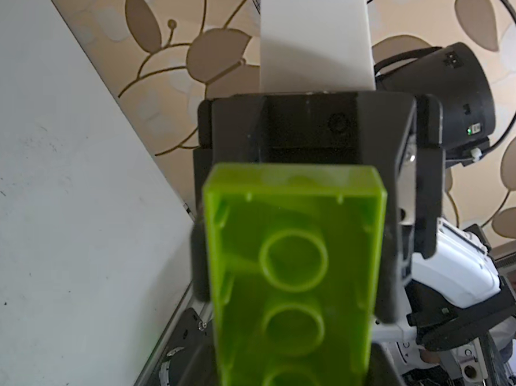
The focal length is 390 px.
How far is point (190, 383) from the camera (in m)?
0.078
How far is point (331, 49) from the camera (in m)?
0.171
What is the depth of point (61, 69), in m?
0.581
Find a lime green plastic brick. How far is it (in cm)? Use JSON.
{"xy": [291, 291], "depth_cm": 7.7}
